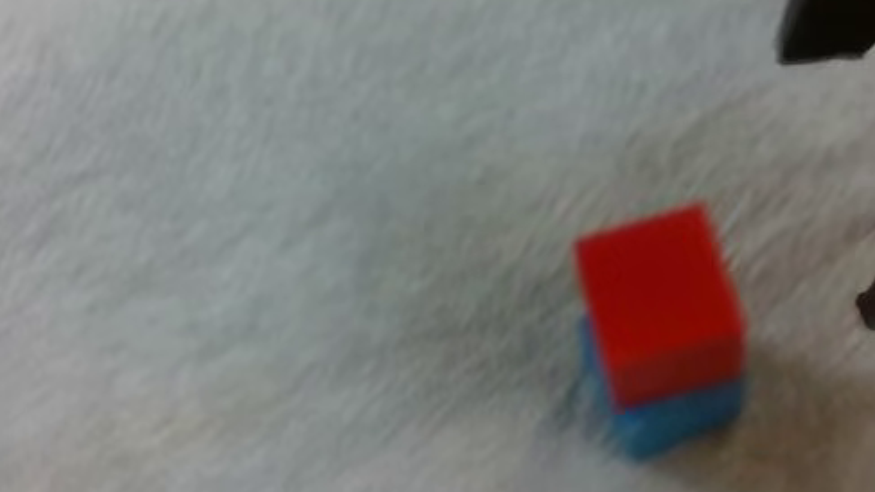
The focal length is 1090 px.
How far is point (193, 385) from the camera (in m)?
0.37
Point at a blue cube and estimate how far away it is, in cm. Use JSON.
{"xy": [676, 410], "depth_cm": 33.6}
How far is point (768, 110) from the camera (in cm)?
40.3
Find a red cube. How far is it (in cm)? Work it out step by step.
Location: (658, 304)
Edges: (640, 221), (685, 391)
Apparent size = √((685 − 640)² + (391 − 221)²) = 176 px
Actual size ≈ 5.3 cm
Depth = focal length × actual size ÷ apparent size = 1090 × 5.3 ÷ 176 = 32.8 cm
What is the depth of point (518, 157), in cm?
40.7
